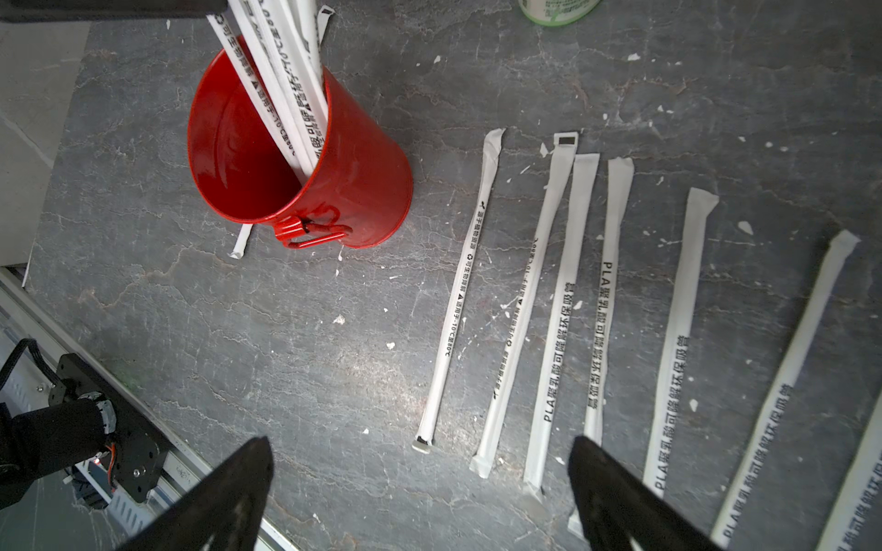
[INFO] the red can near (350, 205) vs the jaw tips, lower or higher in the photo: higher
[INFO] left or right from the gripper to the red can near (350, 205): left
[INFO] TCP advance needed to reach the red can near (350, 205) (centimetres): 11.7
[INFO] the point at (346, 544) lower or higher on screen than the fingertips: lower
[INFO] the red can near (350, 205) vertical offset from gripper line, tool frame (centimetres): 4.1 up
